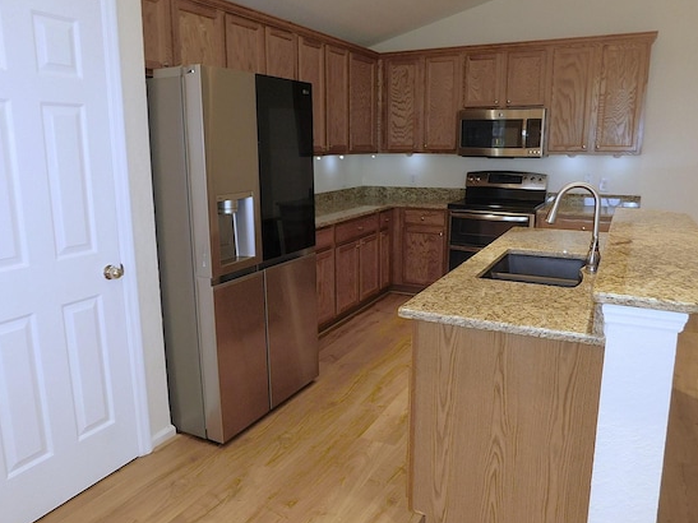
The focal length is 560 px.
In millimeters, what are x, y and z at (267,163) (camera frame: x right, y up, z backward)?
(-405, 483, -2777)

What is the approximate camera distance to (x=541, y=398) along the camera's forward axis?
1.80 metres

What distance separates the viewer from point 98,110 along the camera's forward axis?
227 cm

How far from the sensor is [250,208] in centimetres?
271

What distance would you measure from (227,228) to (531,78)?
128 inches

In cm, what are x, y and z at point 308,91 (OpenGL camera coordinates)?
(-22, 92, -304)

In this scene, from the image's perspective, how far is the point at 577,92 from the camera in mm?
4607

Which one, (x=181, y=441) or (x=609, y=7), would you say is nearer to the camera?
(x=181, y=441)

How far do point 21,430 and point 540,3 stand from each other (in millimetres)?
4928

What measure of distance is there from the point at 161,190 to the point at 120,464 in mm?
1265

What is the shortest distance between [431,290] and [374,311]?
2.81 m

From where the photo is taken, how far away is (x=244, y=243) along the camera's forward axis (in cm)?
275

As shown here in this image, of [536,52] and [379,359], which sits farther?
[536,52]

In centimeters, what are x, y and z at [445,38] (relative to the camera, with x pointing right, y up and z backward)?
(90, 206, -522)

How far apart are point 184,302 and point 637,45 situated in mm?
3963

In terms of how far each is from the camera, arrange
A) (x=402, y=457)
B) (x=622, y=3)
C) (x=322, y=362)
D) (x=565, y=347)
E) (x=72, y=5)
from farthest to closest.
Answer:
(x=622, y=3)
(x=322, y=362)
(x=402, y=457)
(x=72, y=5)
(x=565, y=347)

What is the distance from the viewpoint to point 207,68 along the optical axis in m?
2.38

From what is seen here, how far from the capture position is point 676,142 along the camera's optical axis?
465 centimetres

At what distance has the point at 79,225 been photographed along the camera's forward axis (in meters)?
2.24

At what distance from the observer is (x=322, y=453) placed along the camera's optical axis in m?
2.68

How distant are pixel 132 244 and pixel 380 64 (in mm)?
3521

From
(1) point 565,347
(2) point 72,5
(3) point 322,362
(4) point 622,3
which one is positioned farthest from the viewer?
(4) point 622,3

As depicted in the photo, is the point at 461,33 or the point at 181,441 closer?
the point at 181,441
